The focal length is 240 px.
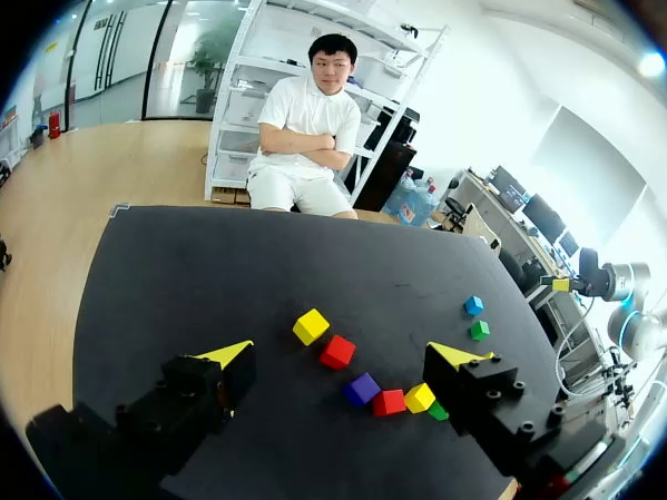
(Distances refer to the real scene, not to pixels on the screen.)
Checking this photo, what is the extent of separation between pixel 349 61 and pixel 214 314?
991 mm

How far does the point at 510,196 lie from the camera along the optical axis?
221.3 centimetres

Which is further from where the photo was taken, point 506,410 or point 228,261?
point 228,261

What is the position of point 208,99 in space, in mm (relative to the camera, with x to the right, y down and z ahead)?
(-1733, -2102, 2421)

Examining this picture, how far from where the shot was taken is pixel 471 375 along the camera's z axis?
6.1 centimetres

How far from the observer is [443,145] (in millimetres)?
2272

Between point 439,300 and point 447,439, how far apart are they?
28.6cm

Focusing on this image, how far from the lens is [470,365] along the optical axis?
67 mm

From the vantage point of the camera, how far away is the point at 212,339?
9.35 inches

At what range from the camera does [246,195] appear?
1653 millimetres

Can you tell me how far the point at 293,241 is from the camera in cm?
40.7

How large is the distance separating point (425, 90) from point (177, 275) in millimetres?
2474

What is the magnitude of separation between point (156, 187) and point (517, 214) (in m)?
3.707

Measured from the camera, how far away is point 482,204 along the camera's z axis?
9.569ft

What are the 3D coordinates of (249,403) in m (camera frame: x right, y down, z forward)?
(-0.092, 0.166, 0.204)

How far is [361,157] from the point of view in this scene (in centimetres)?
181.1

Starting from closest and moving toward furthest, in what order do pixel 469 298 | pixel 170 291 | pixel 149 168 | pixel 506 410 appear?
pixel 506 410 < pixel 170 291 < pixel 469 298 < pixel 149 168

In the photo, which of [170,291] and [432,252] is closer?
[170,291]

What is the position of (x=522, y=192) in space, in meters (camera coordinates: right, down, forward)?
(2.380, -0.768, 2.186)

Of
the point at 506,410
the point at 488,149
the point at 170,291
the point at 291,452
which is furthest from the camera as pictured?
the point at 488,149

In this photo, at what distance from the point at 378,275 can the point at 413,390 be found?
21.9cm

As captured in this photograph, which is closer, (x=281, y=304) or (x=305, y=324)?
(x=305, y=324)

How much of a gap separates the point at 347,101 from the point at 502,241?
2.866 meters
